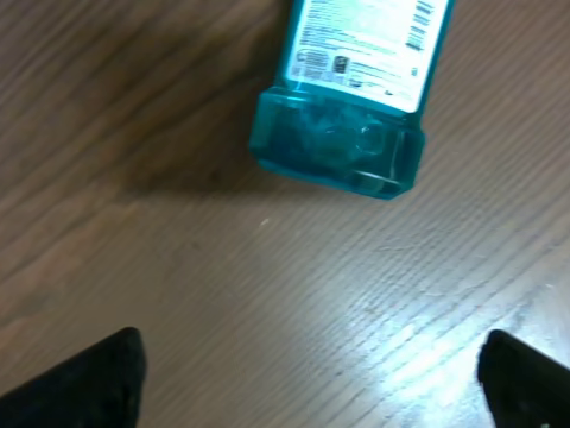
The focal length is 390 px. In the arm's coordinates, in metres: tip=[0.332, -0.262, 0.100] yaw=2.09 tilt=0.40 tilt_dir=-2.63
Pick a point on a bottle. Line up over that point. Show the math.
Bottle: at (336, 136)
Where the gripper would land: (307, 267)
Gap right in the image ≈ 0.011 m
Gap up in the image ≈ 0.062 m
Image right, in the arm's axes = (cos(yaw), sin(yaw)) = (cos(2.09), sin(2.09)) = (-0.496, 0.868)
Image up, in the arm's axes = (-sin(yaw), cos(yaw)) = (-0.868, -0.496)
Move = gap right * image right + gap up * image up = 0.011 * (-0.496, 0.868) + 0.062 * (-0.868, -0.496) = (-0.059, -0.021) m
Target = tip + move = (0.332, -0.262) + (-0.059, -0.021) = (0.273, -0.283) m
Length of the move = sqrt((-0.059)^2 + (-0.021)^2) = 0.063 m
Lined up before the move (within 0.02 m)? 0.063 >= 0.02, so no
